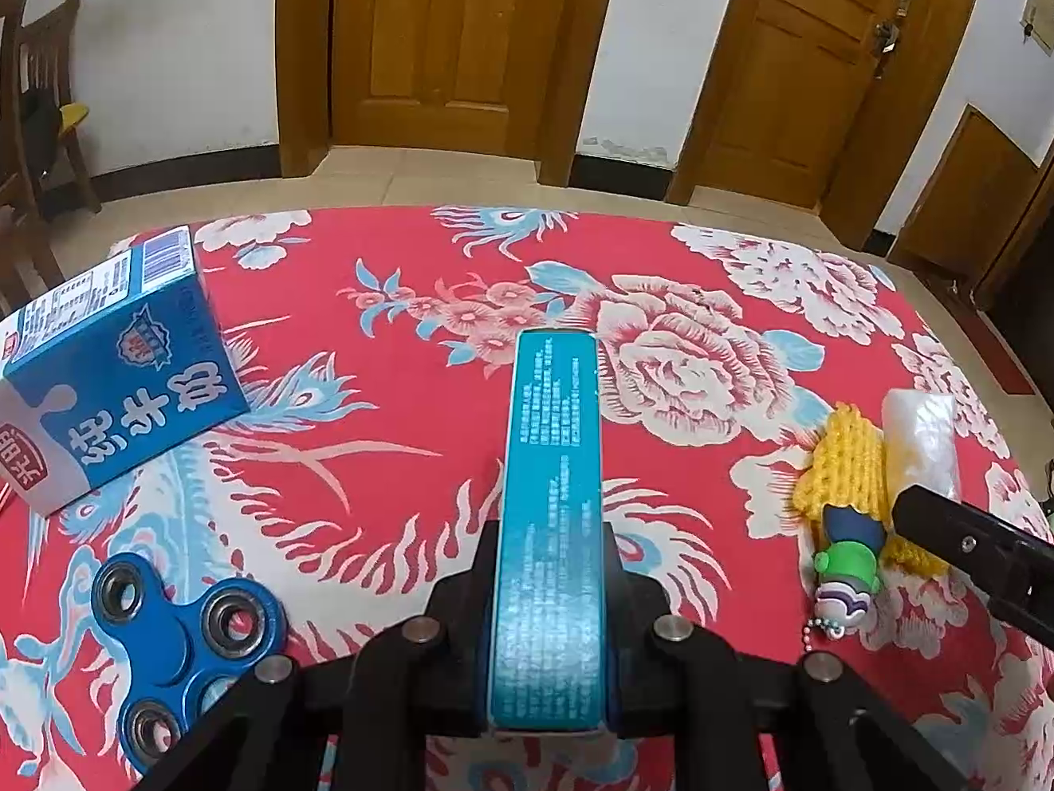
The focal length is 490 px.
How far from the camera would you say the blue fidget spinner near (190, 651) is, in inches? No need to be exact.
It's about 4 inches away.

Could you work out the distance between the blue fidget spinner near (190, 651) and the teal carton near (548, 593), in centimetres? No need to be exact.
Roughly 10 centimetres.

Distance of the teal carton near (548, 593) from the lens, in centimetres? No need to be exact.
Close to 8 centimetres.

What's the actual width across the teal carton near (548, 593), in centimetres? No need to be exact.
2 centimetres, roughly.

